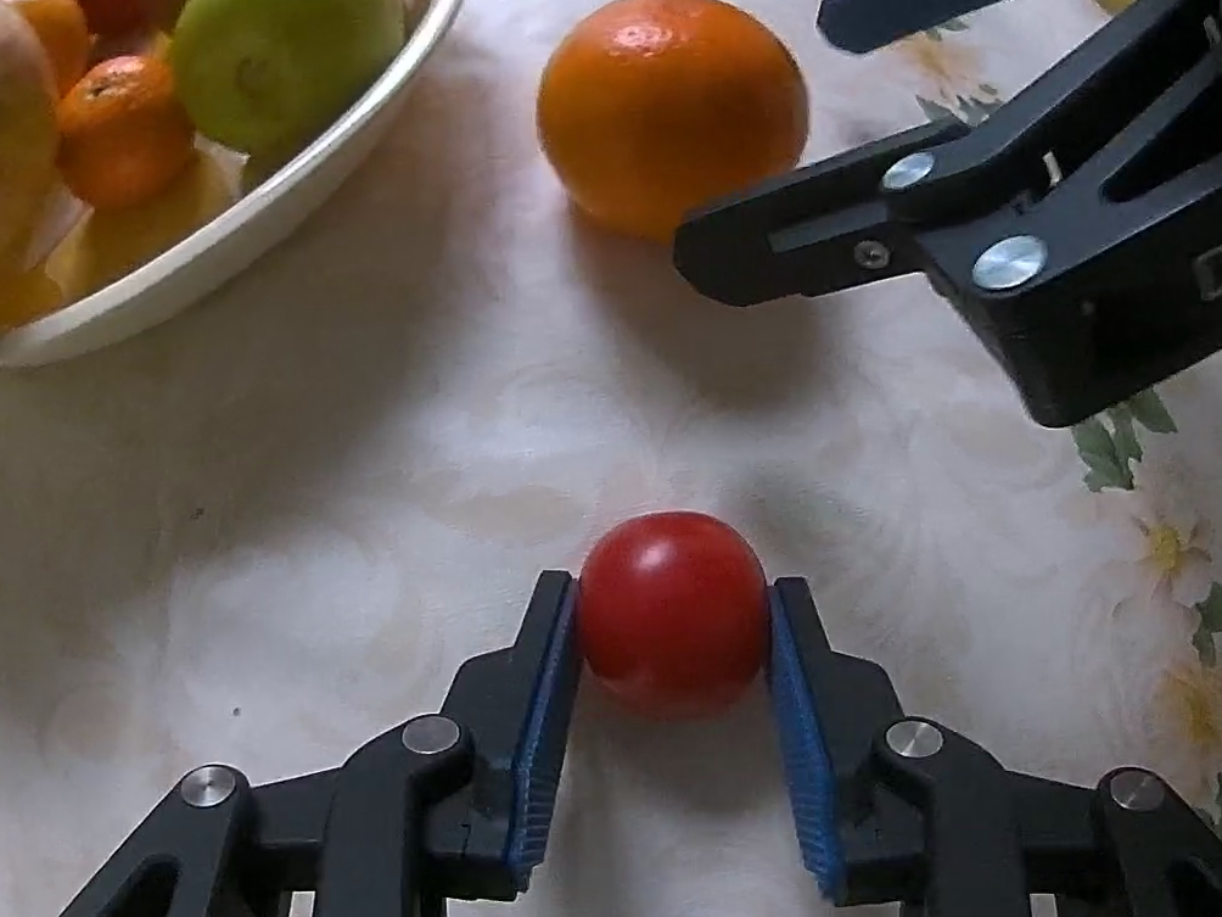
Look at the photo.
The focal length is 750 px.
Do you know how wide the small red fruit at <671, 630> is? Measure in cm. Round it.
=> 3 centimetres
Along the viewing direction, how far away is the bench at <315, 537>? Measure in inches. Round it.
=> 5 inches
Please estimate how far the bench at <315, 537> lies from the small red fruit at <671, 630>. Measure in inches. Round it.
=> 3 inches
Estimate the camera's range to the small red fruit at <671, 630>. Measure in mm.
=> 104 millimetres
